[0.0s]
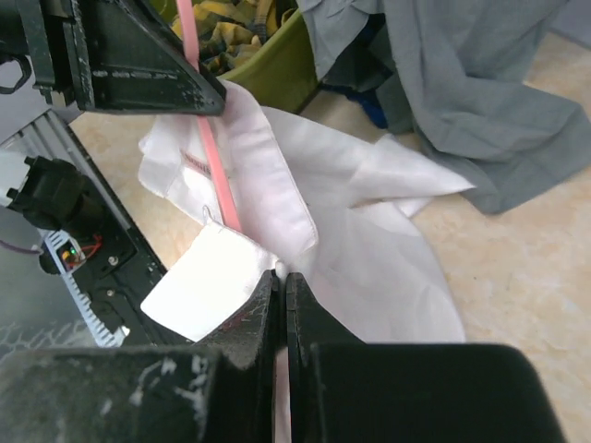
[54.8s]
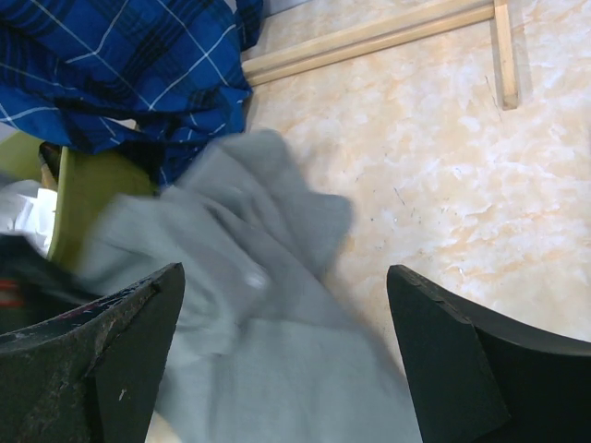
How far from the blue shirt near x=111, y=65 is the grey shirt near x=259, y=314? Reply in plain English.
A straight line from the grey shirt near x=259, y=314 to the blue shirt near x=111, y=65 would be 0.375 metres long.

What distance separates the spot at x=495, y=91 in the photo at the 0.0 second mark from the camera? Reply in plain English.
Looking through the camera, the spot at x=495, y=91 in the photo at the 0.0 second mark is about 0.481 metres away.

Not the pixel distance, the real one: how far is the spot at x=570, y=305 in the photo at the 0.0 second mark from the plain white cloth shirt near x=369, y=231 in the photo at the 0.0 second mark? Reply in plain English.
Going straight from the spot at x=570, y=305 in the photo at the 0.0 second mark to the plain white cloth shirt near x=369, y=231 in the photo at the 0.0 second mark covers 0.251 metres.

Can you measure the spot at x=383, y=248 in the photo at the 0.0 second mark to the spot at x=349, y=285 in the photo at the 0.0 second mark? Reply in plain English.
The distance from the spot at x=383, y=248 in the photo at the 0.0 second mark to the spot at x=349, y=285 in the photo at the 0.0 second mark is 0.069 metres.

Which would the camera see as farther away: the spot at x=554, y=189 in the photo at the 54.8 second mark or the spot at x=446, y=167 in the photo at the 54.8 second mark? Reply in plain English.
Of the two, the spot at x=554, y=189 in the photo at the 54.8 second mark and the spot at x=446, y=167 in the photo at the 54.8 second mark, the farther is the spot at x=446, y=167 in the photo at the 54.8 second mark.

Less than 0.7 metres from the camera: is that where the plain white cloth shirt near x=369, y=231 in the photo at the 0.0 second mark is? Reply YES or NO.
YES.

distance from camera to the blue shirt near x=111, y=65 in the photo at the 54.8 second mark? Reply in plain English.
Seen from the camera, the blue shirt near x=111, y=65 in the photo at the 54.8 second mark lies at a depth of 0.464 metres.

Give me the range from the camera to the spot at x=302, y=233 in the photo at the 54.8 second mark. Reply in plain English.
Judging by eye, the spot at x=302, y=233 in the photo at the 54.8 second mark is 0.423 metres from the camera.

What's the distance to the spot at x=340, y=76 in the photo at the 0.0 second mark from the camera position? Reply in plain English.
Looking through the camera, the spot at x=340, y=76 in the photo at the 0.0 second mark is about 0.536 metres away.

